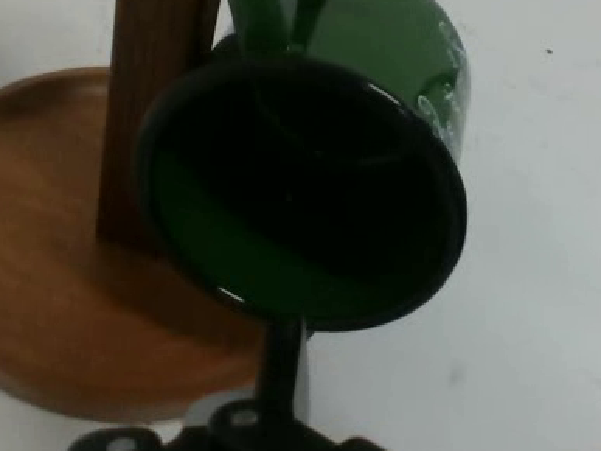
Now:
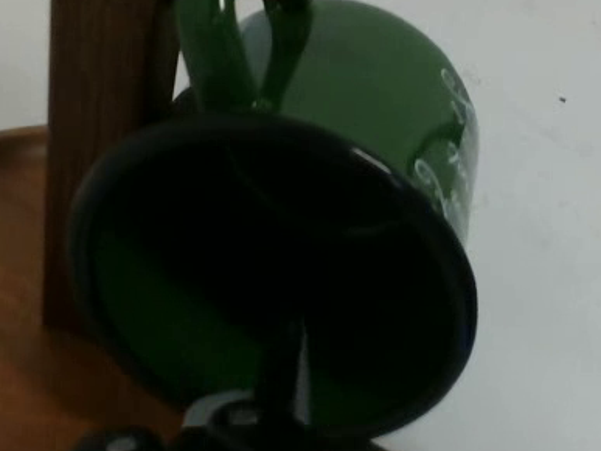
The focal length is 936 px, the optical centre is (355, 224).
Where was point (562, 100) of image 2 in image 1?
[549, 51]
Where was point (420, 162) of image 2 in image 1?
[422, 97]
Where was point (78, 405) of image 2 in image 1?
[129, 304]
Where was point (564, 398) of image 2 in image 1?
[540, 310]
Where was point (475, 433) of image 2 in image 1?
[463, 336]
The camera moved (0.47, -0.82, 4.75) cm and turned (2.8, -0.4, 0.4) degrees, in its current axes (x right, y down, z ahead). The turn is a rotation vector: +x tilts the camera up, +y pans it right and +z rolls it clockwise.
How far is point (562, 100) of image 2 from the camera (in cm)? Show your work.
Match in image 1: (549, 51)
Lens distortion: small
With the camera's turn undone = (549, 51) rotated by (-2.8, 0.4, -0.4) degrees = (553, 96)
Disparity in x = 553 - 562 = -9 px, too small to triangulate
Depth: about 44.2 cm
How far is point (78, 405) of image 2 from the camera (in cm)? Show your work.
Match in image 1: (129, 304)
Lens distortion: small
With the camera's turn undone = (129, 304) rotated by (-2.8, 0.4, -0.4) degrees = (135, 352)
Disparity in x = 135 - 78 = 57 px
Pixels from centre = 135 - 355 = -220 px
Depth = (focal length * move right - pixels from centre * move ahead) / disparity = (936 * 0.47 - (-220) * 4.75) / 57 = (439.92 - (-1045)) / 57 = 1484.92 / 57 = 26.1 cm
